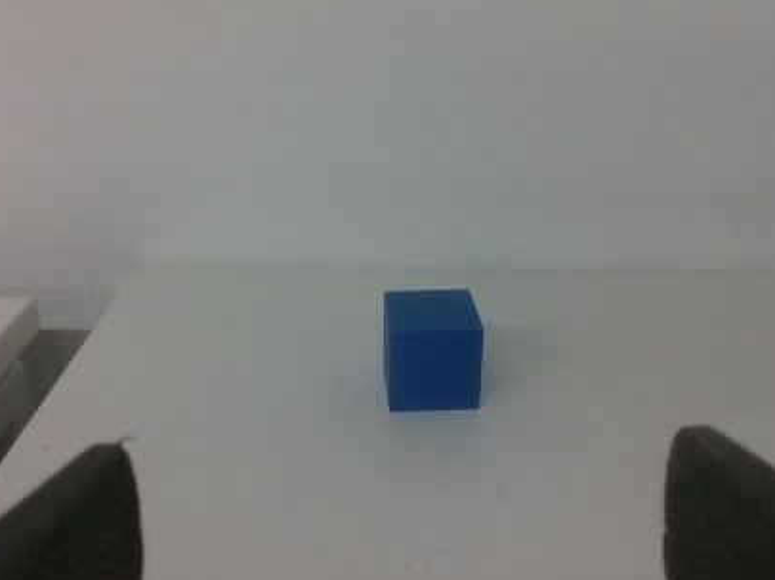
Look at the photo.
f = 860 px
Question: Lateral shift needed to align the end effector with the blue cube @ (432, 317)?
Answer: Right: 2.7 centimeters

Question: Along the tool's pointing axis, how far past the tip is the blue cube @ (432, 317)?
Answer: 31.6 centimeters

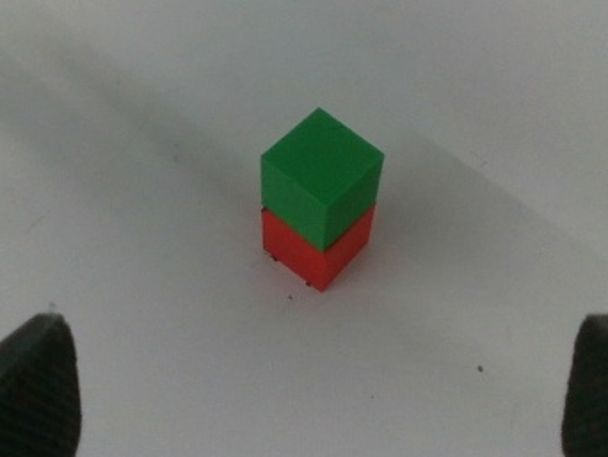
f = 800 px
Question: Along the tool's pointing axis, how far past the tip is the green cube @ (320, 164)?
Answer: 30.4 centimeters

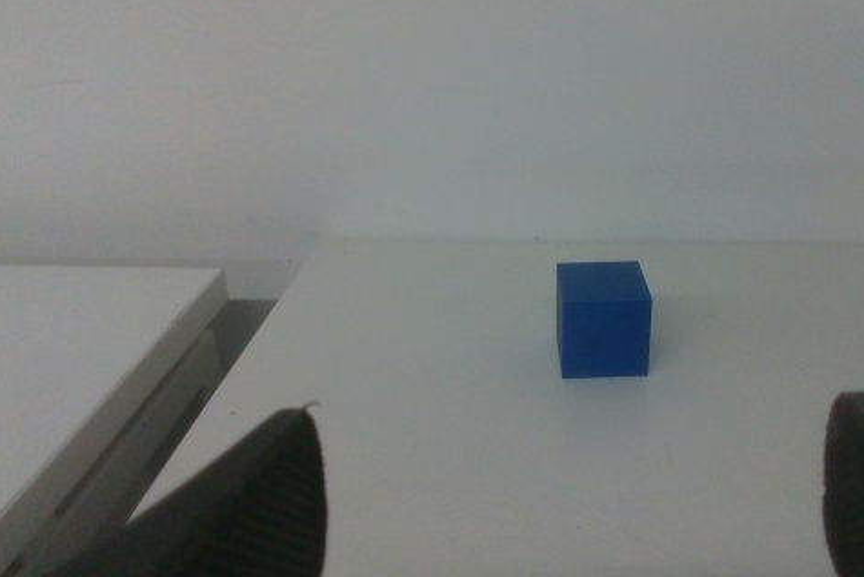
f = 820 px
Question: Along the tool's pointing axis, how far past the tip is the blue cube @ (602, 288)?
Answer: 31.5 centimeters

